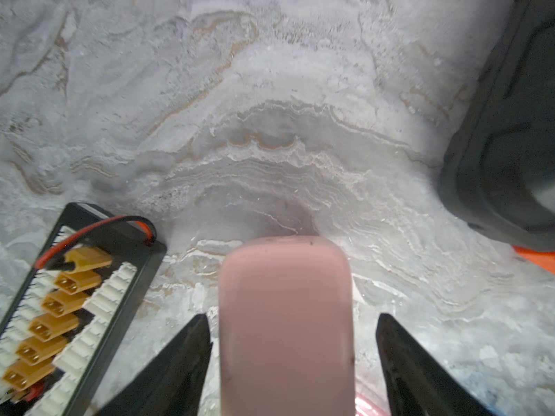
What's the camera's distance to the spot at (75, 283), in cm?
15.1 centimetres.
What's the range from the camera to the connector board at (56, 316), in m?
0.156 metres.
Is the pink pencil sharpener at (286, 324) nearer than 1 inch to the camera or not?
No.
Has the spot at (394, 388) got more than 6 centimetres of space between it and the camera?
Yes.
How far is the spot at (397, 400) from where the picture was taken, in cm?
8.4 centimetres.
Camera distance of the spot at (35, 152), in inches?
7.4 inches.
